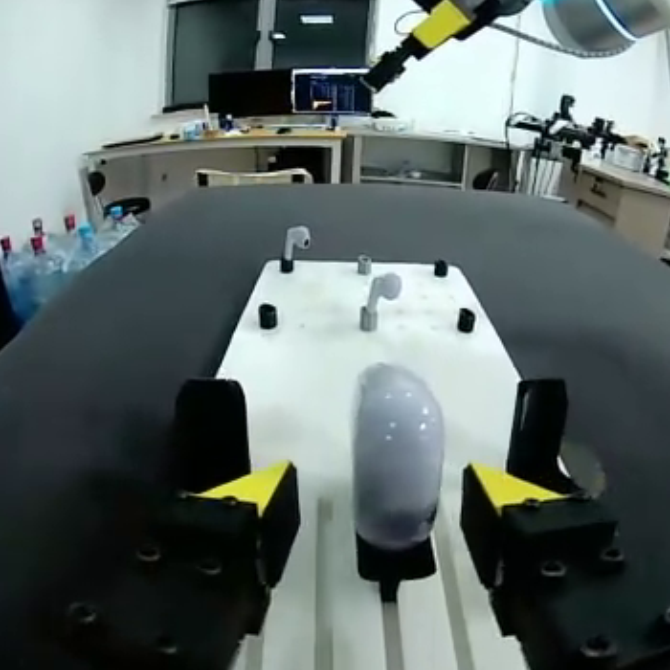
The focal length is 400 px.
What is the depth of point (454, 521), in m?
0.129
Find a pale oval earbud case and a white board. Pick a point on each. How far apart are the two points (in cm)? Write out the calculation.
Pale oval earbud case: at (397, 450), depth ≈ 9.1 cm
White board: at (324, 366), depth ≈ 20.7 cm
Gap across the image ≈ 3.3 cm
Depth gap = 20.7 − 9.1 = 11.6 cm
Distance = √(gap across the image² + depth gap²) = √(3.3² + 11.6²) = 12.1 cm
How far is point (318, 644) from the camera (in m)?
0.086
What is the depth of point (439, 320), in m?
0.255
